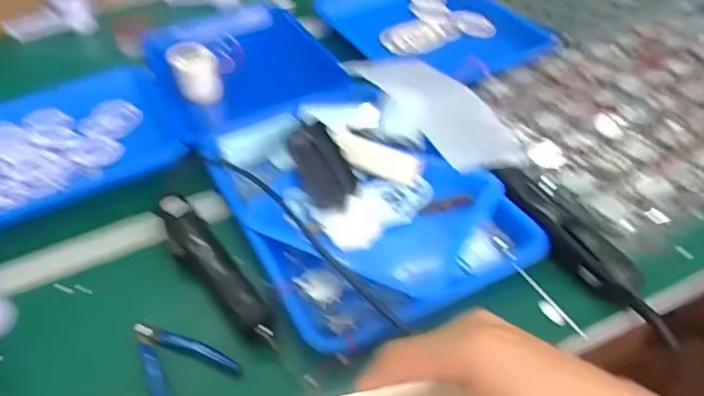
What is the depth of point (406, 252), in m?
0.504
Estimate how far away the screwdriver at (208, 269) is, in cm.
48.6
